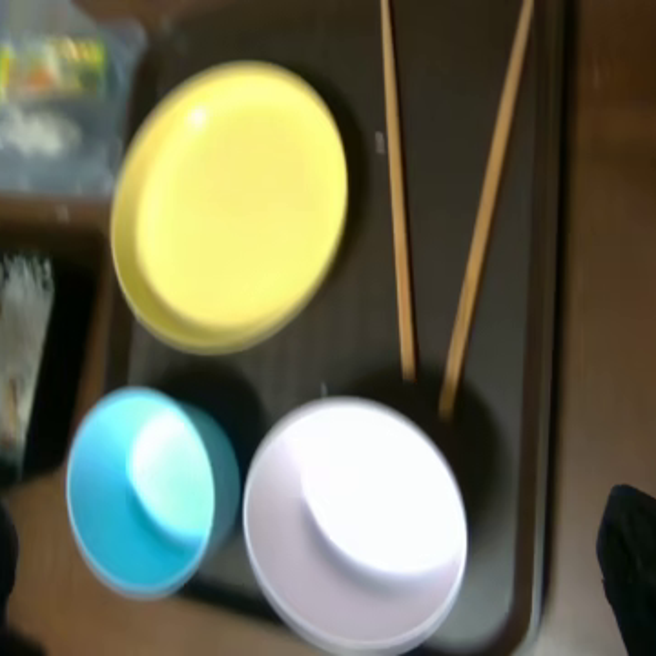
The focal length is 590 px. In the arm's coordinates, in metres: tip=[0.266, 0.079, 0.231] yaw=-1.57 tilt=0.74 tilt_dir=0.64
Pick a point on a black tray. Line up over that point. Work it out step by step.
Black tray: pixel (330, 356)
Going straight down, the gripper lands at: (516, 453)
Offset right in the picture ≈ -0.103 m
Offset up in the picture ≈ 0.053 m
Picture right, in the arm's axes = (cos(yaw), sin(yaw)) = (cos(-1.57), sin(-1.57)) = (0.001, -1.000)
Picture up, in the arm's axes = (-sin(yaw), cos(yaw)) = (1.000, 0.001)
Move = offset right * picture right + offset up * picture up = -0.103 * (0.001, -1.000) + 0.053 * (1.000, 0.001) = (0.053, 0.103) m
Goal = tip + move = (0.266, 0.079) + (0.053, 0.103) = (0.319, 0.182) m
Length of the move = sqrt(0.053^2 + 0.103^2) = 0.116 m
Lined up already (within 0.02 m)? 0.116 >= 0.02, so no
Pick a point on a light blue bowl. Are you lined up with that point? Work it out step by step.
Light blue bowl: pixel (152, 474)
Going straight down, the gripper lands at: (516, 453)
Offset right in the picture ≈ -0.234 m
Offset up in the picture ≈ -0.023 m
Picture right, in the arm's axes = (cos(yaw), sin(yaw)) = (cos(-1.57), sin(-1.57)) = (0.001, -1.000)
Picture up, in the arm's axes = (-sin(yaw), cos(yaw)) = (1.000, 0.001)
Move = offset right * picture right + offset up * picture up = -0.234 * (0.001, -1.000) + (-0.023) * (1.000, 0.001) = (-0.023, 0.234) m
Goal = tip + move = (0.266, 0.079) + (-0.023, 0.234) = (0.243, 0.313) m
Length of the move = sqrt((-0.023)^2 + 0.234^2) = 0.235 m
Lined up (within 0.02 m)? 0.235 >= 0.02, so no
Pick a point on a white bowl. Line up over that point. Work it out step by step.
White bowl: pixel (356, 518)
Going straight down, the gripper lands at: (516, 453)
Offset right in the picture ≈ -0.087 m
Offset up in the picture ≈ -0.039 m
Picture right, in the arm's axes = (cos(yaw), sin(yaw)) = (cos(-1.57), sin(-1.57)) = (0.001, -1.000)
Picture up, in the arm's axes = (-sin(yaw), cos(yaw)) = (1.000, 0.001)
Move = offset right * picture right + offset up * picture up = -0.087 * (0.001, -1.000) + (-0.039) * (1.000, 0.001) = (-0.039, 0.087) m
Goal = tip + move = (0.266, 0.079) + (-0.039, 0.087) = (0.227, 0.166) m
Length of the move = sqrt((-0.039)^2 + 0.087^2) = 0.095 m
Lined up already (within 0.02 m)? 0.095 >= 0.02, so no
